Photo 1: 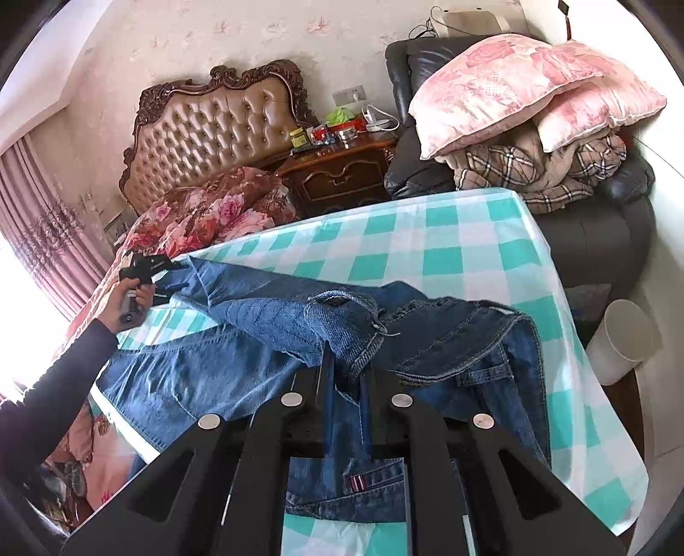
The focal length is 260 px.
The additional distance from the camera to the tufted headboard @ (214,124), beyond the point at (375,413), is 123.5 cm.
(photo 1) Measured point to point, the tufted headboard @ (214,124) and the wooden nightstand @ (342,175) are 101.8 cm apart.
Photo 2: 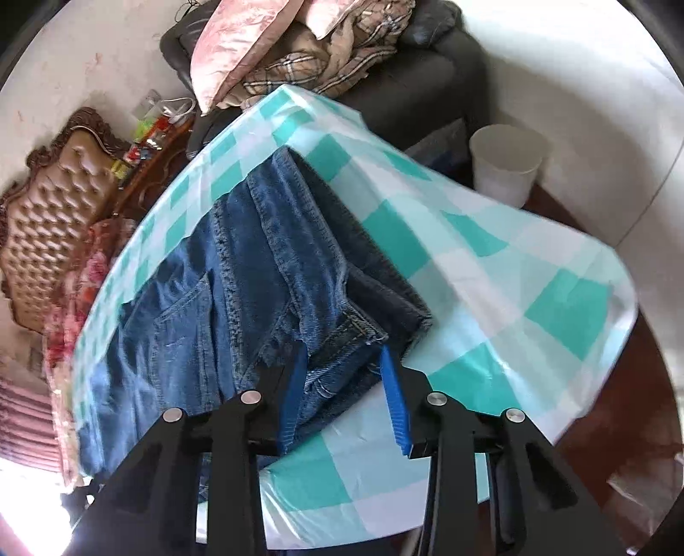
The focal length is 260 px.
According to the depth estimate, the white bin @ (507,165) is 63.4 cm from the camera.
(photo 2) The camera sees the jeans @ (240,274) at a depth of 18.0 cm.
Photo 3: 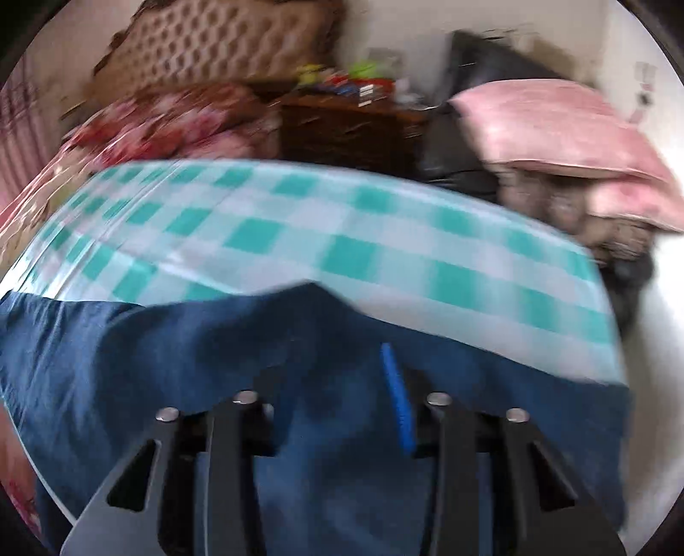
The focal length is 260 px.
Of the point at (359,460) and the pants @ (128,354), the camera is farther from the pants @ (128,354).
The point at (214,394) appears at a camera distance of 15.8 cm.
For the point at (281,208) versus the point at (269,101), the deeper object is the point at (269,101).
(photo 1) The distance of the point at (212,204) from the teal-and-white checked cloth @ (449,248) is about 115.5 cm.
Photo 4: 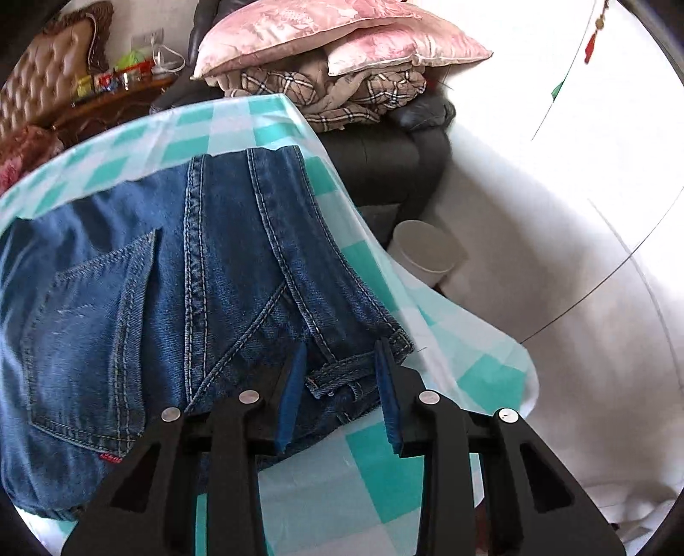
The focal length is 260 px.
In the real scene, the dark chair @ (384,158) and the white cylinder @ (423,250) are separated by 35.3 cm, point to point.
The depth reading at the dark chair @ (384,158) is 66.3 cm.
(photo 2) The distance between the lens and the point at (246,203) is 19.7 cm.
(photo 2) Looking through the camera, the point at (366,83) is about 51.7 cm away.
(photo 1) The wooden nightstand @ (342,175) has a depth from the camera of 108.2 cm.
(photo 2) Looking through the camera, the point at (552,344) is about 11.9 cm away.
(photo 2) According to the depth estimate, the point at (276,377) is 8.8 cm from the camera.
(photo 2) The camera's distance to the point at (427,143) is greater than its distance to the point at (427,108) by 9.9 cm.
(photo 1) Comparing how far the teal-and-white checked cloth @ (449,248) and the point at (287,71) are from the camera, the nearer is the teal-and-white checked cloth @ (449,248).
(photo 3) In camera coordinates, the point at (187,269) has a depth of 24.9 cm.
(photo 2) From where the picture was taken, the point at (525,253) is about 17.8 cm away.
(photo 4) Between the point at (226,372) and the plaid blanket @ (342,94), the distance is 69.0 cm.
